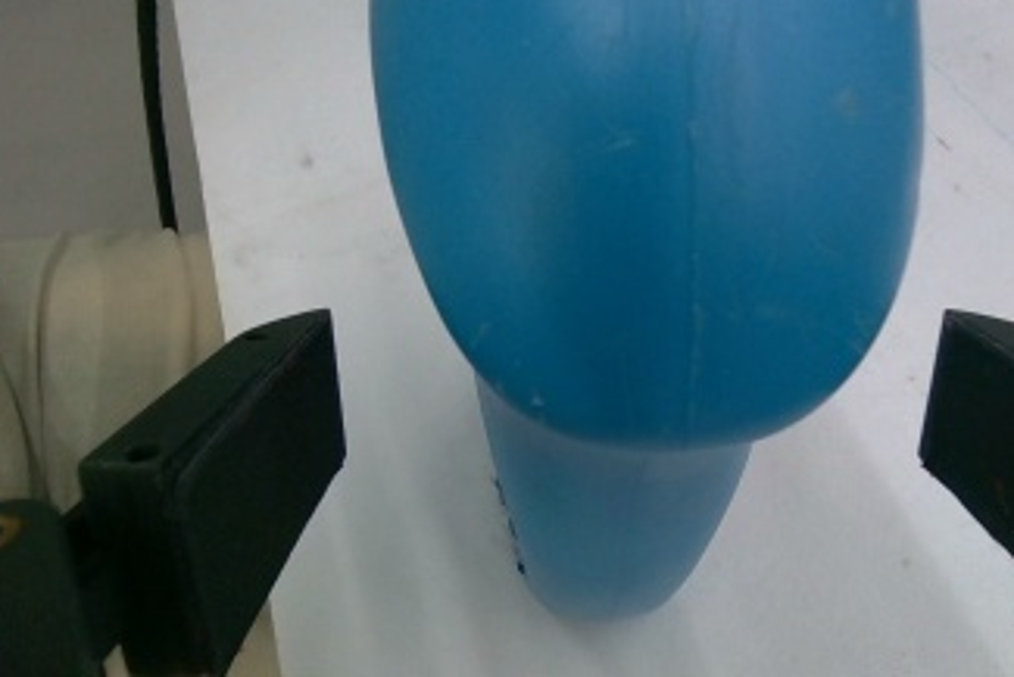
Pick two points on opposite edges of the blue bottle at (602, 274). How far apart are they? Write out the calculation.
Real span ≈ 4.1 cm
Endpoints: (422, 274), (903, 274)
Span in pixels = 903 - 422 = 481 px
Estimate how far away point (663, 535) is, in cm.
10.7
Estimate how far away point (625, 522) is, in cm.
9.9
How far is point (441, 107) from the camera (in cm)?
5.4
